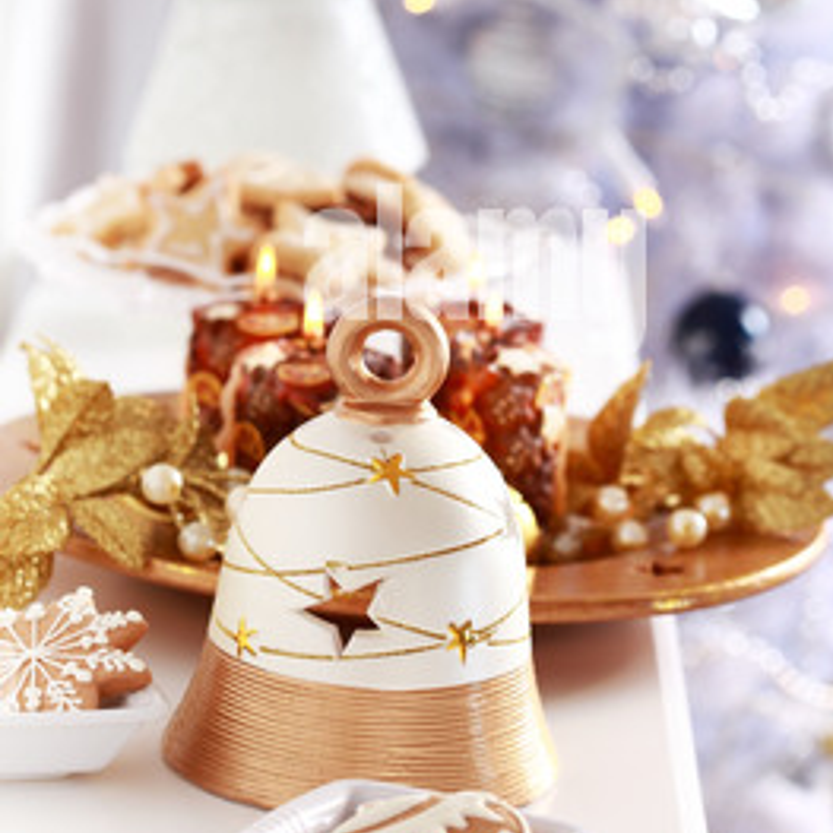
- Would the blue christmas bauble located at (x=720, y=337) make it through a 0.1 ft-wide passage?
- no
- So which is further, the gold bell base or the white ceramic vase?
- the white ceramic vase
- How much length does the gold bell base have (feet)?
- 0.4 ft
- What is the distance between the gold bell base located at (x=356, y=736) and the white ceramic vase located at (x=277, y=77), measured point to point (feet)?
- 2.8 ft
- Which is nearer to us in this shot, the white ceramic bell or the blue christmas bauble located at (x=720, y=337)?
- the white ceramic bell
